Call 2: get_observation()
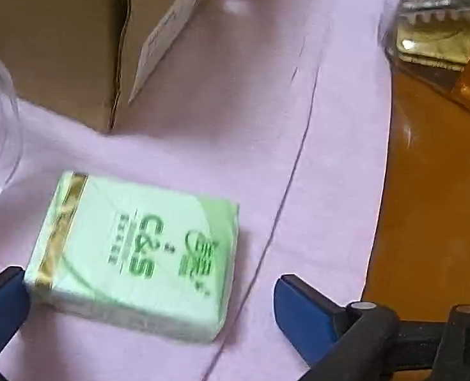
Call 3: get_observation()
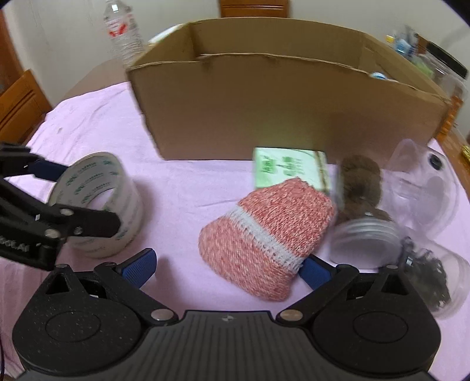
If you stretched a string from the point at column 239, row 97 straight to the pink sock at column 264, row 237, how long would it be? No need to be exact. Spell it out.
ten centimetres
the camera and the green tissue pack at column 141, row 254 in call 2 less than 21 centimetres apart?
yes
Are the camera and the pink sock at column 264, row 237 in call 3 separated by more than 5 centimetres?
yes
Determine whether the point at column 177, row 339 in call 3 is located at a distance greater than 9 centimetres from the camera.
no
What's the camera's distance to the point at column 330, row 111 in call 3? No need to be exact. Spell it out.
fourteen centimetres
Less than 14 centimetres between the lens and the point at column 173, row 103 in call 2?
no
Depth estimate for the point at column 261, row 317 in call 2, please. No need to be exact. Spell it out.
sixteen centimetres
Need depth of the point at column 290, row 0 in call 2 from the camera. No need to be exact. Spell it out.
twenty-eight centimetres
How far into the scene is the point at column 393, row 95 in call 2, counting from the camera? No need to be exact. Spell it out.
twenty-five centimetres
